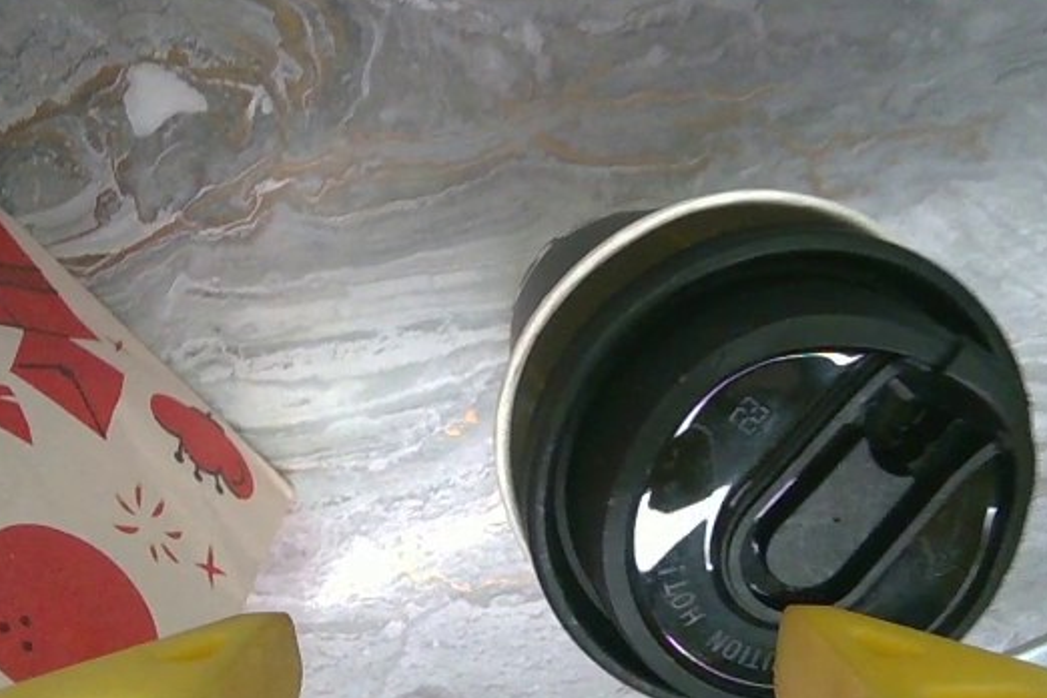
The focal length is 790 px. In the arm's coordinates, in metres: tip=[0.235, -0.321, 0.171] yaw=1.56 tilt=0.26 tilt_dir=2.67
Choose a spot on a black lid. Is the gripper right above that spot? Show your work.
Black lid: at (787, 418)
Where the gripper would land: (508, 532)
Offset right in the picture ≈ 0.042 m
Offset up in the picture ≈ 0.019 m
Picture right, in the arm's axes = (cos(yaw), sin(yaw)) = (cos(1.56), sin(1.56)) = (0.011, 1.000)
Picture up, in the arm's axes = (-sin(yaw), cos(yaw)) = (-1.000, 0.011)
Move = offset right × picture right + offset up × picture up = 0.042 × (0.011, 1.000) + 0.019 × (-1.000, 0.011) = (-0.019, 0.042) m
Target = tip + move = (0.235, -0.321) + (-0.019, 0.042) = (0.216, -0.279) m
Distance to move = √((-0.019)² + 0.042²) = 0.046 m
Lined up (within 0.02 m)? 0.046 ≥ 0.02, so no
